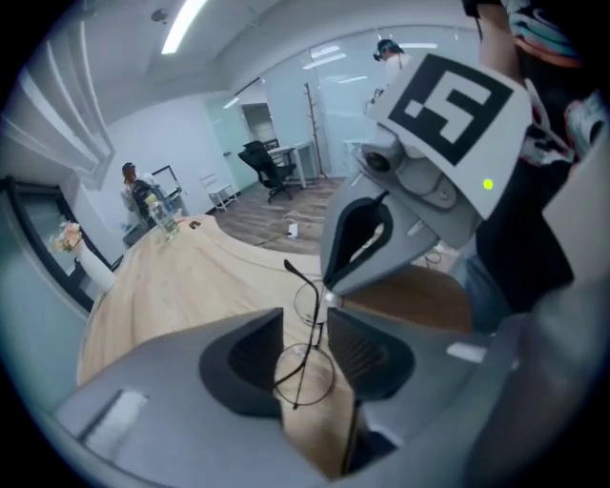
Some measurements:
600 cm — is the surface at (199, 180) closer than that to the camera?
Yes.

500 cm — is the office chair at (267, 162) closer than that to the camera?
Yes.

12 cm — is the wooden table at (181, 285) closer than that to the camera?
No.

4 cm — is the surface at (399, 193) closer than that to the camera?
No.

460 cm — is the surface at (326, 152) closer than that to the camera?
Yes.

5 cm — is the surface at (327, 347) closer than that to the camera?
No.

